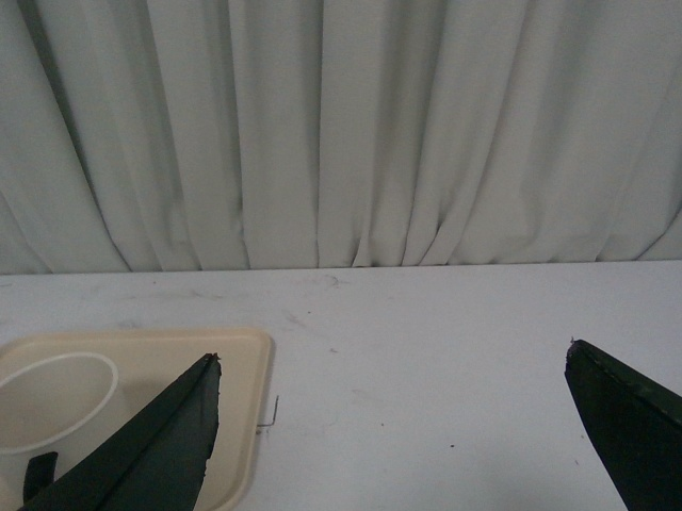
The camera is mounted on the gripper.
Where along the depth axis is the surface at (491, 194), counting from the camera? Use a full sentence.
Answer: Measured from the camera, the surface at (491, 194) is 547 millimetres away.
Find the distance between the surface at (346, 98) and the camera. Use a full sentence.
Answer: The z-distance from the camera to the surface at (346, 98) is 463 millimetres.
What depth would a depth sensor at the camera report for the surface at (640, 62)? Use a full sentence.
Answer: The camera sees the surface at (640, 62) at a depth of 456 millimetres.
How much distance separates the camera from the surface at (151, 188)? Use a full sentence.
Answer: Seen from the camera, the surface at (151, 188) lies at a depth of 512 millimetres.
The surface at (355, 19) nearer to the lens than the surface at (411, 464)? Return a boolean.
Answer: False
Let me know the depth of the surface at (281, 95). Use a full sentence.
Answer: The camera is separated from the surface at (281, 95) by 462 millimetres.
